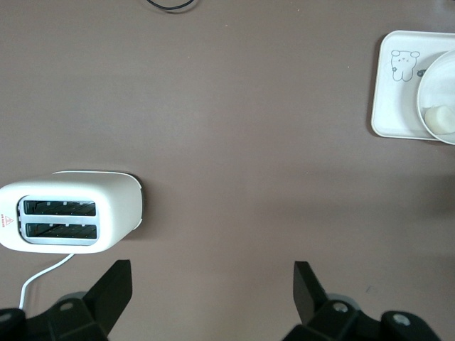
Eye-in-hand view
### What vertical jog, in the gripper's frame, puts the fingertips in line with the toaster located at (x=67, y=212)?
Down by 4.0 cm.

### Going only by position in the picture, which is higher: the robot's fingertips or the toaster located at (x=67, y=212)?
The toaster located at (x=67, y=212).

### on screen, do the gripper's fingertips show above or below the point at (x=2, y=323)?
Above.

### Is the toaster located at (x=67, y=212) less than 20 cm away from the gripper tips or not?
No.

